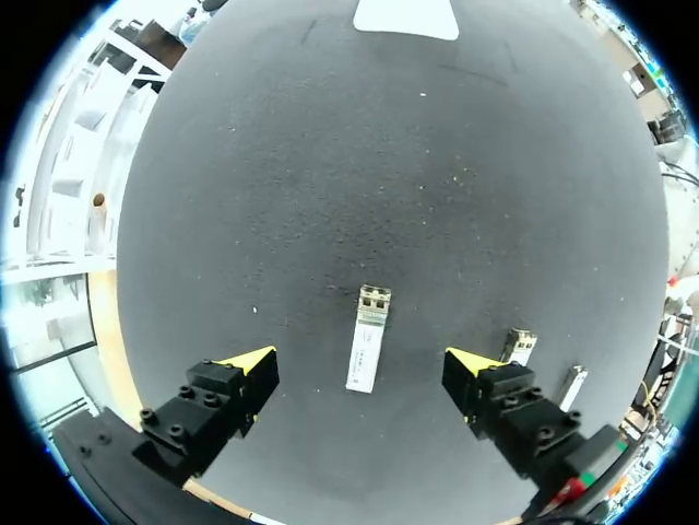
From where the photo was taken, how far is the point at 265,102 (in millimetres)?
114

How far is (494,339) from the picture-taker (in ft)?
0.360

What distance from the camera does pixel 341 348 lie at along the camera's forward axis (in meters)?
0.117

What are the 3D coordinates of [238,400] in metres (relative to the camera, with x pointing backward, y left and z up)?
(-0.064, 0.043, -0.048)

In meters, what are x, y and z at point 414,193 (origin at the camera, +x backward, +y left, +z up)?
(-0.110, -0.028, 0.038)

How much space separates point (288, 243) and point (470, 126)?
0.124 metres

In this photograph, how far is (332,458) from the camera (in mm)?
123

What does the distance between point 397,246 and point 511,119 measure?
0.381 ft

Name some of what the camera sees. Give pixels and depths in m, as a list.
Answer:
- optical module [366,353]: 0.112 m

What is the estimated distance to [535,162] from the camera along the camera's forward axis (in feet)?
0.331

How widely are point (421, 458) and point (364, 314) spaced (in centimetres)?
12.1

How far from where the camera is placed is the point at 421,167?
0.109 meters

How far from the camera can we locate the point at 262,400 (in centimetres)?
8.3

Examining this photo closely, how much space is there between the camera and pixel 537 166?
10.1 centimetres

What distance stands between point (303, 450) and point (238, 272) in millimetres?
133
